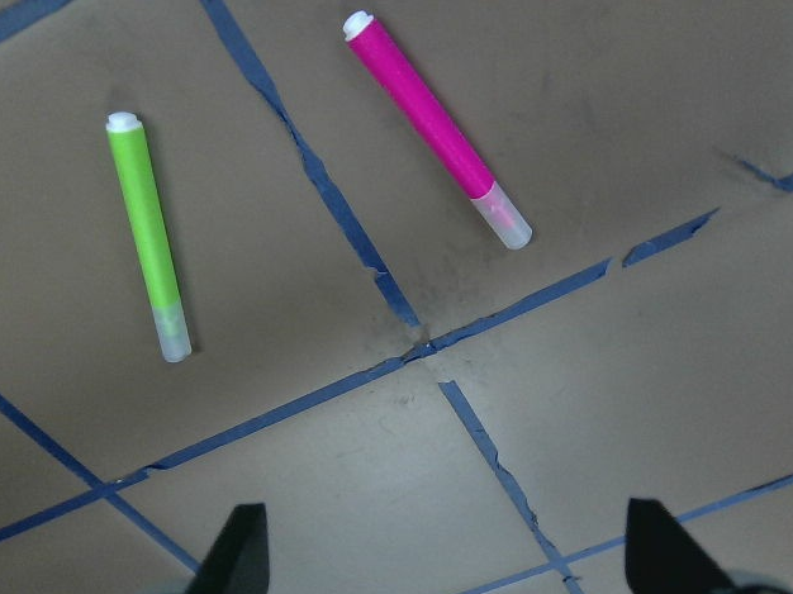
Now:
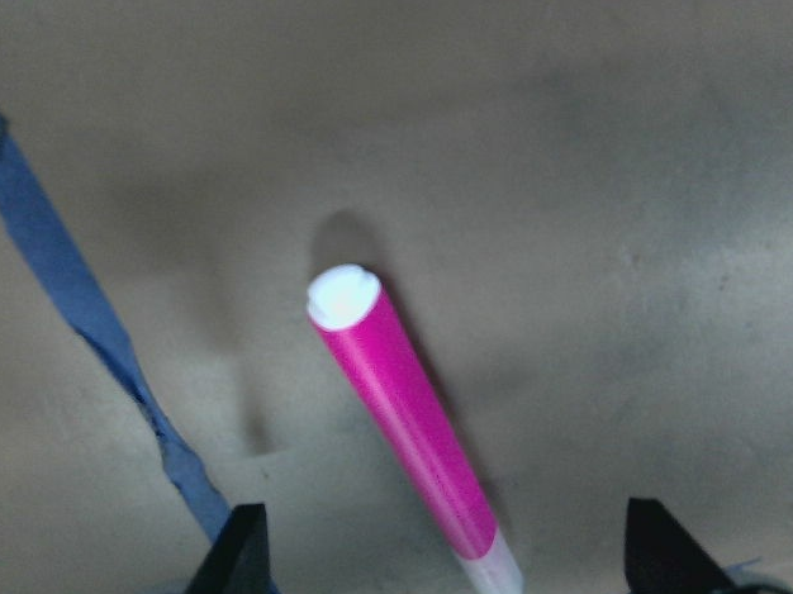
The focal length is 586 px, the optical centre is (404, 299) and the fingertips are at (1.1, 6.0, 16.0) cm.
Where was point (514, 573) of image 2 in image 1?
[517, 217]
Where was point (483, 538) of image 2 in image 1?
[485, 184]
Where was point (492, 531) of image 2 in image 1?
[490, 181]
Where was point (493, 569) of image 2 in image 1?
[497, 207]
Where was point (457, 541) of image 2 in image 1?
[467, 184]
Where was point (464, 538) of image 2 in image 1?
[470, 180]
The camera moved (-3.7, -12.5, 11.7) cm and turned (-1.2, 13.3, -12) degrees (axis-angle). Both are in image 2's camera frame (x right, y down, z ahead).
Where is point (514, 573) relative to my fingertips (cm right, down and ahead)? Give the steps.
Same point in image 1: (517, 217)
Lens distortion: small
Without the rotation = (517, 217) rotated by (1.2, -13.3, 12) degrees = (396, 217)
Shift in y = 217 - 573 = -356 px
Pixels from centre = 217 - 299 = -82 px
Depth = (focal length × move down - pixels from centre × move ahead) / shift = (586 × (-12.5) - (-82) × 11.7) / (-356) = (-7325 - (-959.4)) / (-356) = -6365.6 / (-356) = 17.9 cm
Right of the camera = (x - centre x) × depth / focal length = (514 - 404) × 17.9 / 586 = 3.4 cm
Down from the camera = (y - centre y) × depth / focal length = (573 - 299) × 17.9 / 586 = 8.4 cm
Offset = (right, down, depth) - fingertips = (3.4, 8.4, 17.9) - (1.1, 6.0, 16.0) = (2.3, 2.4, 1.9) cm
Between the fingers? no
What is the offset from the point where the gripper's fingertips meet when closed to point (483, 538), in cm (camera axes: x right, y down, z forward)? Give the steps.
Same point in image 1: (485, 184)
Lens distortion: small
Without the rotation = (485, 184) rotated by (1.2, -13.3, 12) degrees = (373, 177)
Shift in y = 177 - 538 = -361 px
Pixels from centre = 177 - 299 = -122 px
Depth = (focal length × move down - pixels from centre × move ahead) / shift = (586 × (-12.5) - (-122) × 11.7) / (-361) = (-7325 - (-1427.4)) / (-361) = -5897.6 / (-361) = 16.3 cm
Right of the camera = (x - centre x) × depth / focal length = (483 - 404) × 16.3 / 586 = 2.2 cm
Down from the camera = (y - centre y) × depth / focal length = (538 - 299) × 16.3 / 586 = 6.6 cm
Offset = (right, down, depth) - fingertips = (2.2, 6.6, 16.3) - (1.1, 6.0, 16.0) = (1.1, 0.6, 0.3) cm
Between the fingers? yes
